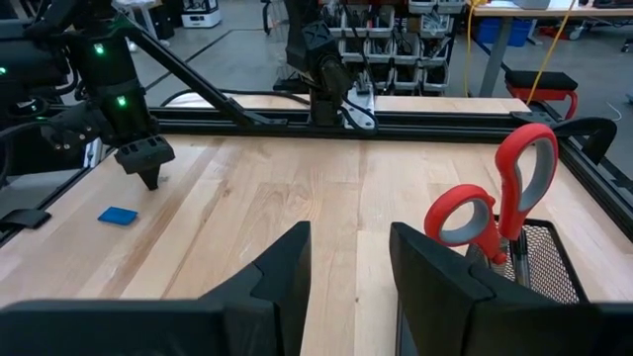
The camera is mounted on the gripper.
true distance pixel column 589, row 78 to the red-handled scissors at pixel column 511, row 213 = 363 centimeters
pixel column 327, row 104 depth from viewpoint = 52 centimeters
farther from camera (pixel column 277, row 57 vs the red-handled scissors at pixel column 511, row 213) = Pixel column 277, row 57
